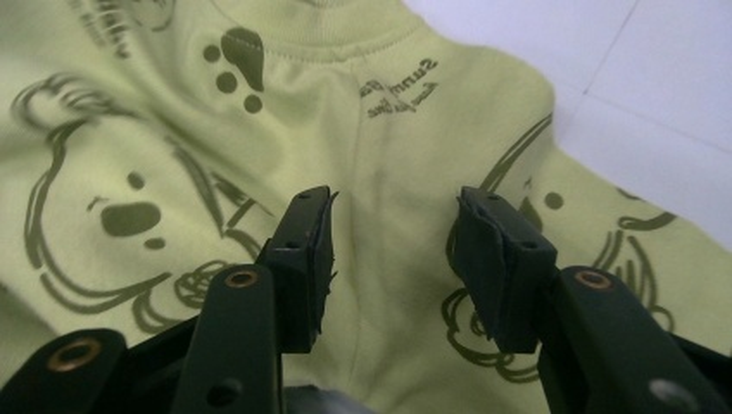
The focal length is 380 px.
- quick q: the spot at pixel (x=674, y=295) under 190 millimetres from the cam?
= yes
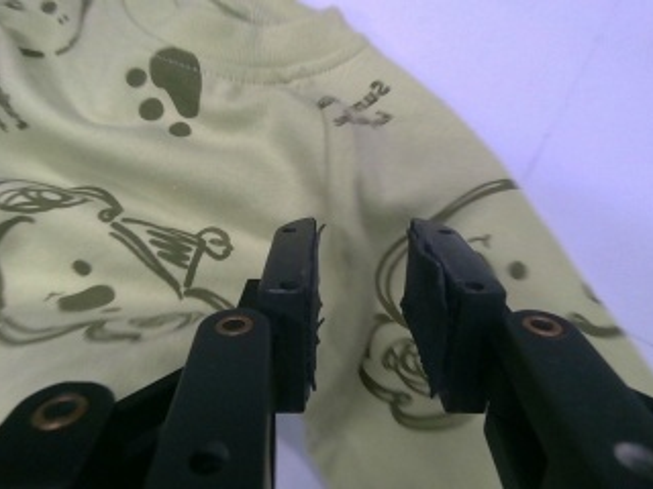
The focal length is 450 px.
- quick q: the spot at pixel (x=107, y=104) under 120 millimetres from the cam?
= no
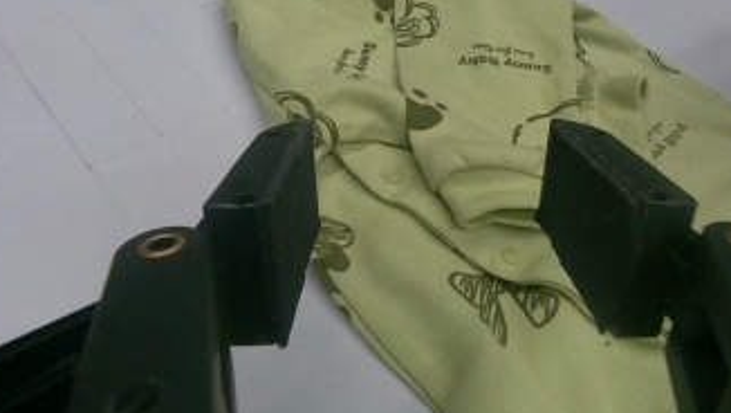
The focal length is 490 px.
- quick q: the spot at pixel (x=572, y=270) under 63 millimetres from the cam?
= no
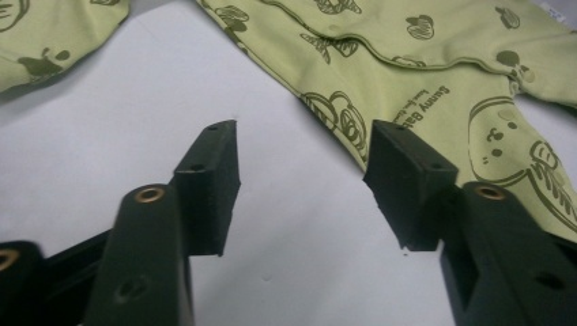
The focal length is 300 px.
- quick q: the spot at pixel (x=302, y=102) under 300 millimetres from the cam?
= yes
